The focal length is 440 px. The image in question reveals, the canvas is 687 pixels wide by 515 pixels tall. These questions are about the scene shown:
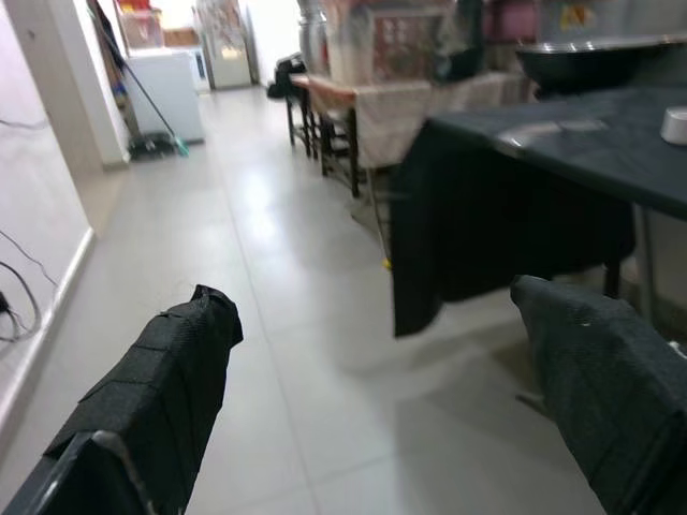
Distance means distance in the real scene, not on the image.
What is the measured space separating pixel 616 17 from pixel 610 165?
0.692 metres

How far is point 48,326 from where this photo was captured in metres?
1.415

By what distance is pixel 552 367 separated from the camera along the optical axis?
0.086m

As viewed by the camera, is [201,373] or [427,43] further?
[427,43]

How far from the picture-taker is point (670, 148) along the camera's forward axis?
581 millimetres

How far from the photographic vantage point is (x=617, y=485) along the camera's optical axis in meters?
0.067

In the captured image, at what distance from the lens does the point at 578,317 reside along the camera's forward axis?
80mm

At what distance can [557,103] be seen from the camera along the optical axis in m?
0.851

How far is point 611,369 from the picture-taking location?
0.070 metres

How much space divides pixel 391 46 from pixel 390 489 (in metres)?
1.121

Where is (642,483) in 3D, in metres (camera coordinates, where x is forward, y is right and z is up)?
(0.063, 0.042, -0.032)

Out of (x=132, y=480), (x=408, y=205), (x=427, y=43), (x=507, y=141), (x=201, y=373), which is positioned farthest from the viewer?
(x=427, y=43)

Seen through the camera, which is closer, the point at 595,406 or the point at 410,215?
the point at 595,406

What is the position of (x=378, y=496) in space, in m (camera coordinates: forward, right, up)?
(0.923, 0.067, -0.496)

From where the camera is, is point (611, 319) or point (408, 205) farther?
point (408, 205)

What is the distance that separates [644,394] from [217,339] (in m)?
0.072

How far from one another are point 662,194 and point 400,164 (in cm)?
51.7

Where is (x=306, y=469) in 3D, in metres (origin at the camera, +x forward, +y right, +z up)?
(0.989, -0.089, -0.471)

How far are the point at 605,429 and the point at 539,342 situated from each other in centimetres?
2.5

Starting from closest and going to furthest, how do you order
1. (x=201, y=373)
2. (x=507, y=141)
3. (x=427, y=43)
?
1. (x=201, y=373)
2. (x=507, y=141)
3. (x=427, y=43)

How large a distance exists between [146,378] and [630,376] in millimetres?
72

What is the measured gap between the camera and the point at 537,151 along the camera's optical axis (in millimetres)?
611

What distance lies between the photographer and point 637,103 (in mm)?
814
